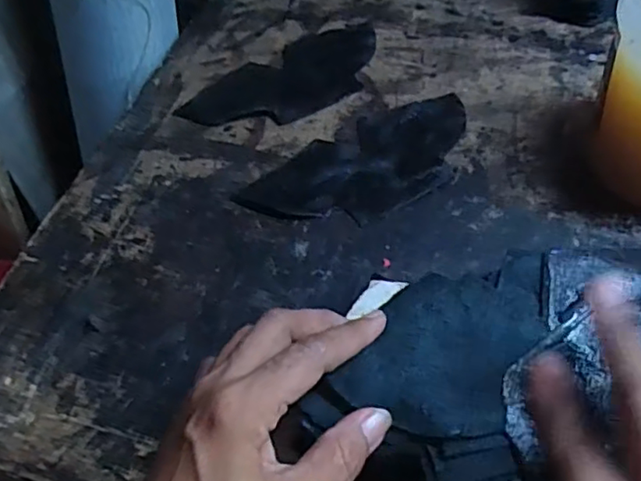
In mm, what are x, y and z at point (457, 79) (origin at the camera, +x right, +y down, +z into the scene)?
(116, -136, 517)

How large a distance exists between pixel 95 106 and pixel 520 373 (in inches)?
18.90

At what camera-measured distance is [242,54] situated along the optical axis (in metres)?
0.561

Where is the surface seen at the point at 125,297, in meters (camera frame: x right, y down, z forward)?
(-0.126, 0.037, 0.396)

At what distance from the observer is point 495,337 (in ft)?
0.912

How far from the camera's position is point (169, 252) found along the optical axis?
41.7cm

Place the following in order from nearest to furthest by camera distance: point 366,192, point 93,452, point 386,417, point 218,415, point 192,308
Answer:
point 218,415
point 386,417
point 93,452
point 192,308
point 366,192

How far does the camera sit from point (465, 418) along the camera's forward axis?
10.03 inches

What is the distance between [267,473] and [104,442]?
14.2cm

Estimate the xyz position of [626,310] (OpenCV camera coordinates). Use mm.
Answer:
(120, 27, 239)

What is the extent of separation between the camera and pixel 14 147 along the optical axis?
66.3cm

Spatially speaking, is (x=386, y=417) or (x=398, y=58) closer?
(x=386, y=417)

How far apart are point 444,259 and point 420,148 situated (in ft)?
0.345

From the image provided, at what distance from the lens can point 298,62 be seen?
544 mm

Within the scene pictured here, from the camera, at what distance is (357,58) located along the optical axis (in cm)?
54.1

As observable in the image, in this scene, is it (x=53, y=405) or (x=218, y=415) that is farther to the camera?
(x=53, y=405)

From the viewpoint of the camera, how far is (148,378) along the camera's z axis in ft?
1.173

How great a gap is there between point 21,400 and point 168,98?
0.909ft

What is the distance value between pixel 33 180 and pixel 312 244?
43.2 centimetres

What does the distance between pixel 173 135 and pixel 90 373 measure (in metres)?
0.211

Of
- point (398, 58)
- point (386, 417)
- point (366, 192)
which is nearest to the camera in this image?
point (386, 417)

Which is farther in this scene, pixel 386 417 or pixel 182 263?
pixel 182 263

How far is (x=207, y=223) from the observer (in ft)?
1.418
